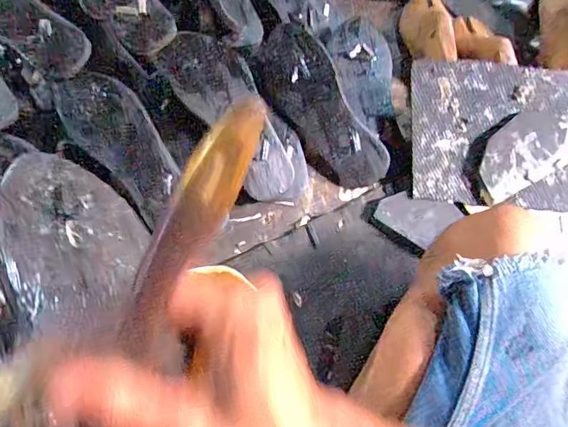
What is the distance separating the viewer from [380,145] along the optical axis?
59.7cm

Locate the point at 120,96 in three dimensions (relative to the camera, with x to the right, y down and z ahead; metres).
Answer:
(-0.209, -0.150, 0.567)

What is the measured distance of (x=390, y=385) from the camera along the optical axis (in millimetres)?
397

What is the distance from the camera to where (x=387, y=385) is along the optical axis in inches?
15.67

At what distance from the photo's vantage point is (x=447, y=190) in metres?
0.576

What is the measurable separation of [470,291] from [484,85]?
0.317 m

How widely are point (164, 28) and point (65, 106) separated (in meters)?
0.163

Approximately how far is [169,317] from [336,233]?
400 millimetres

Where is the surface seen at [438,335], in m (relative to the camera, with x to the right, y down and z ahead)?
(0.138, 0.109, 0.395)

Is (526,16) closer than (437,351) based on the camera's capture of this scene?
No

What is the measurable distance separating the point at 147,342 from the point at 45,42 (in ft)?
1.704

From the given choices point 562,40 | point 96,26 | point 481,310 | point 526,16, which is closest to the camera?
point 481,310

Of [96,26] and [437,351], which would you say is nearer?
[437,351]

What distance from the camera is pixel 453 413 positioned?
0.362m

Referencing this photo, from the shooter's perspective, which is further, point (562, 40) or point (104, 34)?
point (562, 40)

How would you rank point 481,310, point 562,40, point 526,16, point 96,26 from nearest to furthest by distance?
point 481,310, point 96,26, point 562,40, point 526,16

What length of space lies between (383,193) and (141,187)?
0.317 metres

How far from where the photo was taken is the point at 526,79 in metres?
0.577

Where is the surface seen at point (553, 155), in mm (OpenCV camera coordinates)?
(344, -74, 566)

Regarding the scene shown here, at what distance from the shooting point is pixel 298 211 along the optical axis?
0.606 meters

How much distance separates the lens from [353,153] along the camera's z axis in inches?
23.58

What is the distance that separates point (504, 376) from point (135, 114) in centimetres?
49.5

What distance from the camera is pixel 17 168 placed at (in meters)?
0.280
